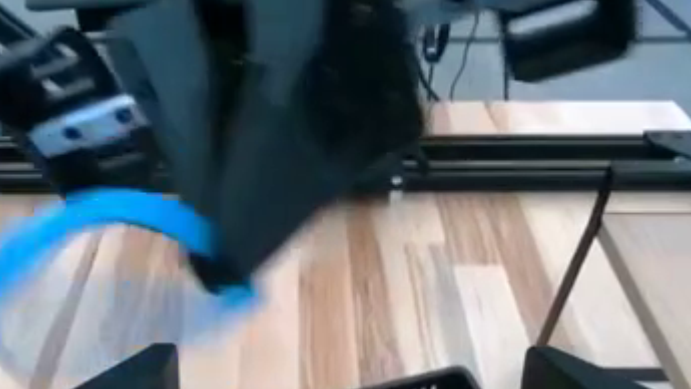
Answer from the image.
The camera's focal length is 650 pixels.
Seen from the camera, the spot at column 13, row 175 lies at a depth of 0.616 metres.
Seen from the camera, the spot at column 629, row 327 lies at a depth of 0.520 metres.
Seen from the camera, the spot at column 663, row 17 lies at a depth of 3.480 metres.
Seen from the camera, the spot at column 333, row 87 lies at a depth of 0.165 metres.
